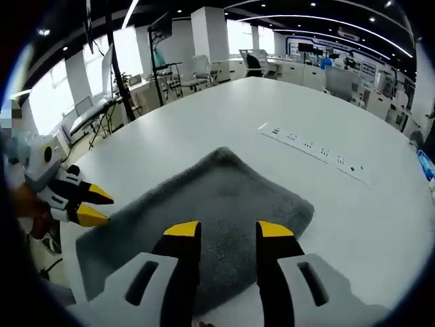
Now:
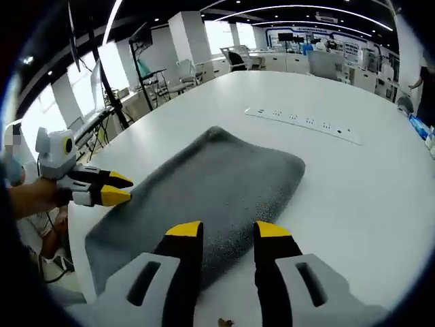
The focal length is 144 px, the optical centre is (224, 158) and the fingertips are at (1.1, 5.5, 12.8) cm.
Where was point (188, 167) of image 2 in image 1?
[191, 191]
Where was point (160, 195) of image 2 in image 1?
[155, 216]
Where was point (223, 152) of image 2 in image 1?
[231, 180]
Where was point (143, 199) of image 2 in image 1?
[136, 217]
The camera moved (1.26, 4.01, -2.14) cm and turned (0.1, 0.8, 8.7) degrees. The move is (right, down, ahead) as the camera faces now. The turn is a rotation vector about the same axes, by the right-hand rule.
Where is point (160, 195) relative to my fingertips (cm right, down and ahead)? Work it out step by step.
In image 1: (155, 216)
Lens distortion: too large to triangulate
Depth ≈ 17.7 cm
Right of the camera ≈ -8.9 cm
Down from the camera ≈ 5.1 cm
From the fingertips = (right, down, depth) − fingertips = (-8.9, 5.1, 17.7) − (1.1, 5.5, 12.8) = (-10.0, -0.4, 4.9) cm
Would the fingertips close on that exact spot? no
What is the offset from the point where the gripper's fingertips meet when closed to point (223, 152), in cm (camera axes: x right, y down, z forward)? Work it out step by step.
In image 1: (231, 180)
Lens distortion: small
Without the rotation = (231, 180) rotated by (-0.1, -0.8, -8.7) degrees = (232, 179)
Disparity in y = 179 − 152 = 27 px
Pixels from centre = 179 − 158 = 21 px
Depth = (focal length × move down − pixels from centre × move ahead) / disparity = (144 × 4.01 − 21 × (-2.14)) / 27 = (577.44 − (-44.94)) / 27 = 622.38 / 27 = 23.1 cm
Right of the camera = (x − centre x) × depth / focal length = (223 − 224) × 23.1 / 144 = -0.2 cm
Down from the camera = (y − centre y) × depth / focal length = (152 − 158) × 23.1 / 144 = -1.0 cm
From the fingertips = (right, down, depth) − fingertips = (-0.2, -1.0, 23.1) − (1.1, 5.5, 12.8) = (-1.3, -6.5, 10.3) cm
Would the fingertips close on that exact spot? no
